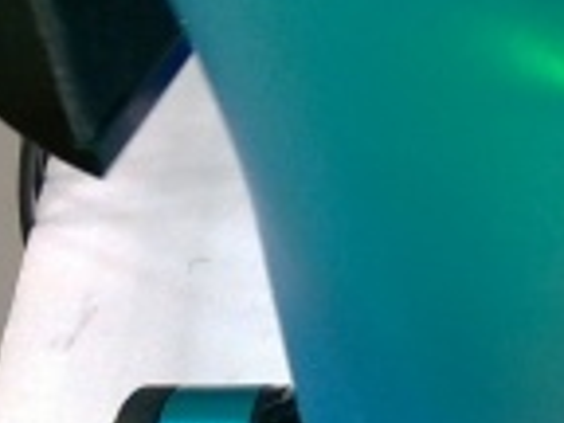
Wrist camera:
* **point (17, 311) z-depth (meters):** 0.300
* **Distance (point (182, 115), point (107, 377)) (meters):** 0.118
* **nearer the camera, point (107, 377) or point (29, 158):** point (107, 377)
* **distance camera to point (225, 276) (meters):** 0.294
* **point (146, 150)–point (127, 186) distance (meters):** 0.018
* **point (146, 150) distance to camera (meters):** 0.343
* **distance camera to point (182, 115) (meters):** 0.352
